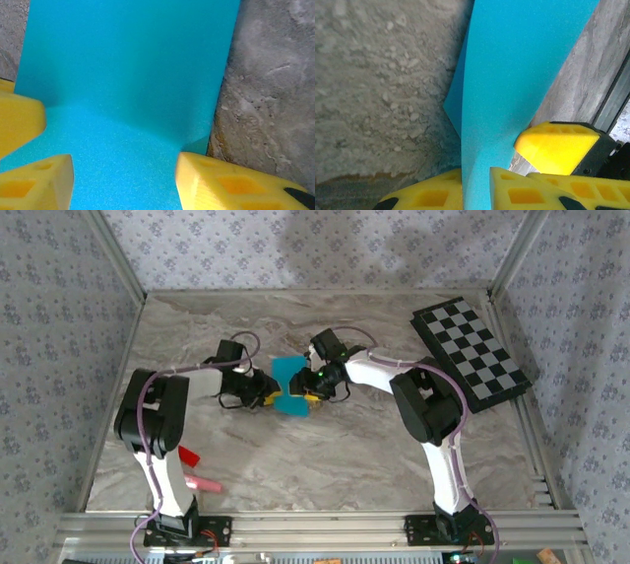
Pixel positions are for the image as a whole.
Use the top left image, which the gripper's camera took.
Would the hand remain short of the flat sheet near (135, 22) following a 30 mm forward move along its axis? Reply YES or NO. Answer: NO
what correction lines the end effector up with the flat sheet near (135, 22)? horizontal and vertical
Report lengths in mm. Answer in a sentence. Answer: The end effector points straight at the flat sheet near (135, 22) after shifting 3 mm right and 52 mm up.
